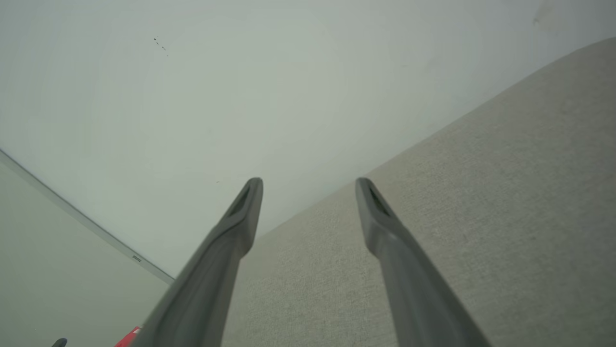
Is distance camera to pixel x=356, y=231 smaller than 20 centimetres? no
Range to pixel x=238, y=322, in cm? It's 37 centimetres away.
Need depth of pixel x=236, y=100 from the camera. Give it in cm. Depth: 60 centimetres.
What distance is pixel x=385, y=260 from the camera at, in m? 0.08 metres, roughly.
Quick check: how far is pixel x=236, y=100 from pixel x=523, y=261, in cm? Best guess: 60 centimetres.
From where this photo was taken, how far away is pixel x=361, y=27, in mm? The depth is 483 millimetres.
